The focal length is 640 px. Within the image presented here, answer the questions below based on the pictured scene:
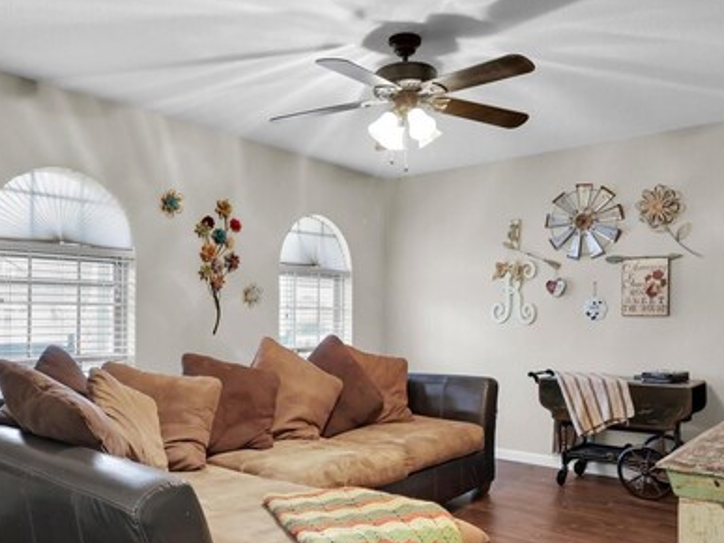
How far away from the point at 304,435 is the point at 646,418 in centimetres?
220

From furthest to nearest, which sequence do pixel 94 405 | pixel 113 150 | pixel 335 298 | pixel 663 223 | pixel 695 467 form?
pixel 335 298
pixel 663 223
pixel 113 150
pixel 94 405
pixel 695 467

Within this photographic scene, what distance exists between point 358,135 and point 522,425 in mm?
2537

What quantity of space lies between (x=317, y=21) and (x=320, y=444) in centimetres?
201

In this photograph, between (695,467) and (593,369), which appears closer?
(695,467)

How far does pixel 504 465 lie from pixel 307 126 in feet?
9.47

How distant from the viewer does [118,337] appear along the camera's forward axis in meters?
3.87

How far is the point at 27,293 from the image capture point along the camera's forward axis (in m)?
3.47

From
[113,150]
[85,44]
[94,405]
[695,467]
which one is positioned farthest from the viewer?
[113,150]

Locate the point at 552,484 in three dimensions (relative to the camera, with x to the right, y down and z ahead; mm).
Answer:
(1296, 1453, 4337)

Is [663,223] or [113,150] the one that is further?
[663,223]

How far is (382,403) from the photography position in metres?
3.95

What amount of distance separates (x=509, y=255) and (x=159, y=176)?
2.72 m

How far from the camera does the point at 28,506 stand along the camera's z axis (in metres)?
1.76

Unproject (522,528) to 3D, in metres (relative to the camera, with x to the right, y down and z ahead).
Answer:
(0.86, 1.38, 3.38)

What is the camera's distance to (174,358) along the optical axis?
13.3 feet

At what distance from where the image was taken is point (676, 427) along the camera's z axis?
160 inches

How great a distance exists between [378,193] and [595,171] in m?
1.88

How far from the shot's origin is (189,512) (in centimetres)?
147

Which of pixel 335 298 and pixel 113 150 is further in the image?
pixel 335 298

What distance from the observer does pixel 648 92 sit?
378 cm

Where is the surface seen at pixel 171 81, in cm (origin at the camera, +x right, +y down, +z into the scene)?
(-103, -101, 354)

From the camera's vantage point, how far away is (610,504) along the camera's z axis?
12.7ft
